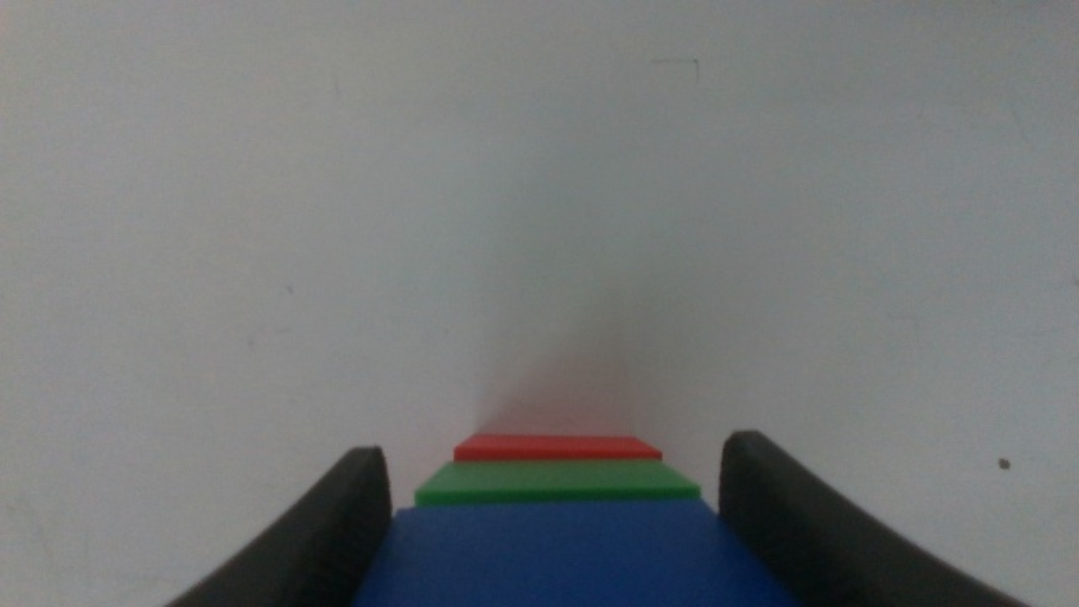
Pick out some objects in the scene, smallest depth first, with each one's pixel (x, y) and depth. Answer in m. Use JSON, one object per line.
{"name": "green block", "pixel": [457, 483], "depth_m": 0.208}
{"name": "red block", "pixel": [477, 447], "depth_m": 0.226}

